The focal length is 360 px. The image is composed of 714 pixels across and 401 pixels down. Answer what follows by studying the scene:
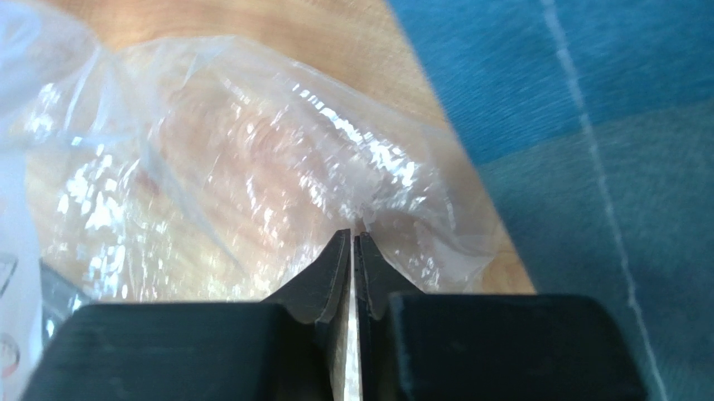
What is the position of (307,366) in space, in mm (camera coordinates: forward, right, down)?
(54, -7, 25)

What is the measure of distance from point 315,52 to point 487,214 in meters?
0.091

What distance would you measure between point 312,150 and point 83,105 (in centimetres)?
14.3

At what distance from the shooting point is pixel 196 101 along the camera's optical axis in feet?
0.555

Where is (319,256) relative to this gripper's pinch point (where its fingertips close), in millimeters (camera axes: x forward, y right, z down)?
(-36, -10, 1)

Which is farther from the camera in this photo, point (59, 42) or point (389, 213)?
point (59, 42)

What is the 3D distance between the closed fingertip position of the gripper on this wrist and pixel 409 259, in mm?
26

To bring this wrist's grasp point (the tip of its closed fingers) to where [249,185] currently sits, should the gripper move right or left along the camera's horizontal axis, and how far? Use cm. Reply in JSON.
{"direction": "left", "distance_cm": 4.8}

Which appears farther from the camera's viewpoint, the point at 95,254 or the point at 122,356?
the point at 95,254

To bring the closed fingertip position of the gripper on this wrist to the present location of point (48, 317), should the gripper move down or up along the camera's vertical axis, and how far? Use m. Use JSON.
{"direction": "down", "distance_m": 0.071}

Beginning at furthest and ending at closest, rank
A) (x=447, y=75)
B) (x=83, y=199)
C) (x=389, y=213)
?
1. (x=83, y=199)
2. (x=389, y=213)
3. (x=447, y=75)

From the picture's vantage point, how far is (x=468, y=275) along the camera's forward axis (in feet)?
0.470

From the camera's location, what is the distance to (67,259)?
0.783ft

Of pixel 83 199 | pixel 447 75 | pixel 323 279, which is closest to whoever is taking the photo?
pixel 323 279

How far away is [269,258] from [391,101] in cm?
9.6

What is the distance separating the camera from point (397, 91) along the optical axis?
132mm

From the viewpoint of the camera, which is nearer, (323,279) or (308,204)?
(323,279)

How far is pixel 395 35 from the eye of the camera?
12.6cm

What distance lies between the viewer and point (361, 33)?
0.131 metres

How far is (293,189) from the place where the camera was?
0.161 m

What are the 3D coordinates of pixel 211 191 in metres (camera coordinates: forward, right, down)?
(0.179, -0.070, -0.004)

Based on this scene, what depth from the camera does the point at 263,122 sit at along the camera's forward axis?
6.27 inches

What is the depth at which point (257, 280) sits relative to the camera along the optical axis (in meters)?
0.185

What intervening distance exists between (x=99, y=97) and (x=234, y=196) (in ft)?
0.321

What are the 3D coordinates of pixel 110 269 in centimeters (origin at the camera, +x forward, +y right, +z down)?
(22.3, -15.1, 4.4)

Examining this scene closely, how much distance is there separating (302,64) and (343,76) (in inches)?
0.74
